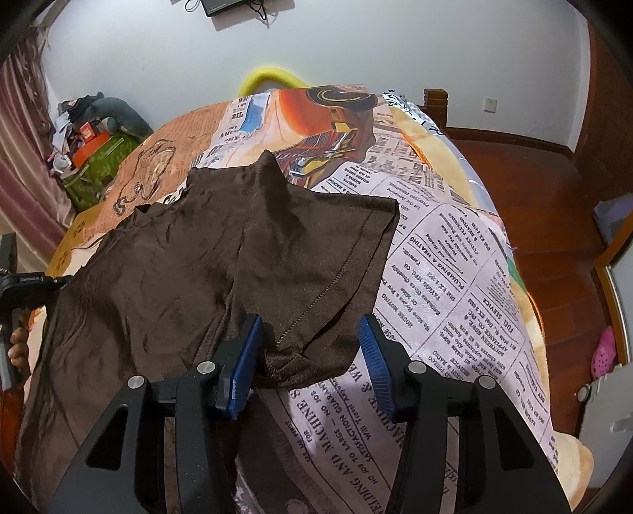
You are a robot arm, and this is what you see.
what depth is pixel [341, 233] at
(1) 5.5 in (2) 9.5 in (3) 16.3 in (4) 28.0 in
1
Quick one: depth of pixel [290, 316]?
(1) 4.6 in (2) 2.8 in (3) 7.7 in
1
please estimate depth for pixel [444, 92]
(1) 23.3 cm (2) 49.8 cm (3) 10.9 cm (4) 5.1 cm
2
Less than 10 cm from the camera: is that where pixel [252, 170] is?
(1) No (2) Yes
1
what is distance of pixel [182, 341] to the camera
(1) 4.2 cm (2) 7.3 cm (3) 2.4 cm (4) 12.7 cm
4
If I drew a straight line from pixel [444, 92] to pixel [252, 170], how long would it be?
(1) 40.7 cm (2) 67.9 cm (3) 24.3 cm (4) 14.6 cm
2
